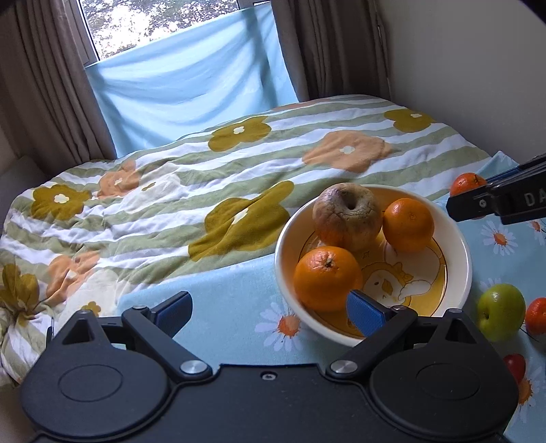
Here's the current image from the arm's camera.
distance from camera to the wrinkled apple at <346, 213>? 0.228 m from the camera.
Which one is less deep in the scene, the surface at <405, 116> or the light blue daisy cloth at <225, 293>? The light blue daisy cloth at <225, 293>, I think.
What is the distance between the camera and the surface at <153, 115>? Looks like 1.255 m.
If you measured straight from the surface at <364, 189> to the surface at <261, 24> with a ruler, what would you get? It comes to 1.381 m.
Give the depth of the white bowl at <459, 245> relative to the camera. Its depth is about 0.206 m.
From the camera, how far is the surface at <210, 113>? It's roughly 1.329 m from the lens.
Next: depth of the surface at <404, 90> minus depth of the surface at <364, 189>. 0.809 m farther.
